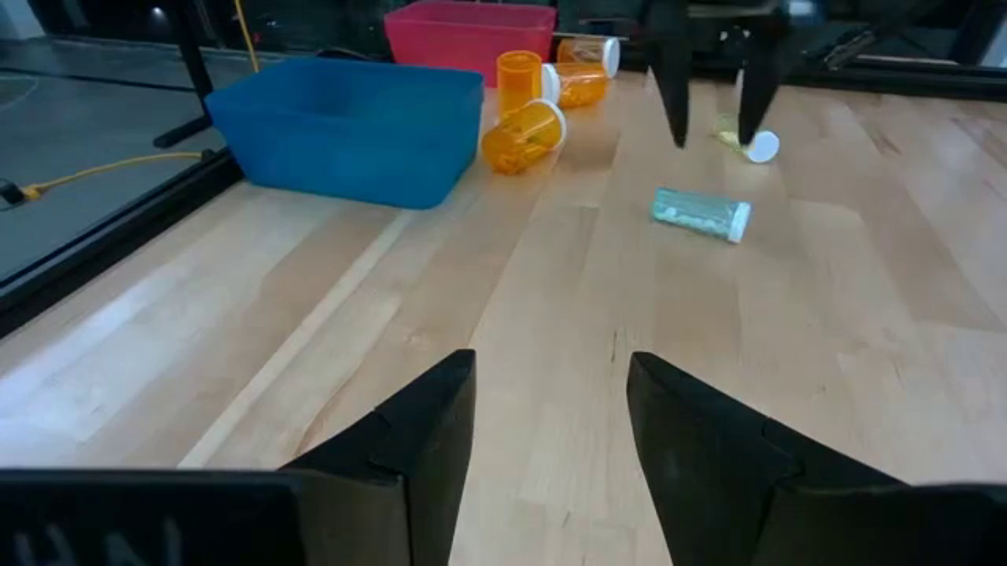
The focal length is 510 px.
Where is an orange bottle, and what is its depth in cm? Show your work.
Position in the image: (526, 135)
Endpoints: (488, 161), (560, 111)
Size in pixels = √((560 - 488)² + (161 - 111)²) = 88 px
Real size ≈ 7.7 cm
Depth = focal length × real size / size in pixels = 510 × 7.7 / 88 = 44.6 cm
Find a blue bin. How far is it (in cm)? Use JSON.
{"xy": [354, 131], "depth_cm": 34.5}
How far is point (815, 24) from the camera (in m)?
0.29
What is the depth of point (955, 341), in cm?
27.4
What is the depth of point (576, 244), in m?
0.35
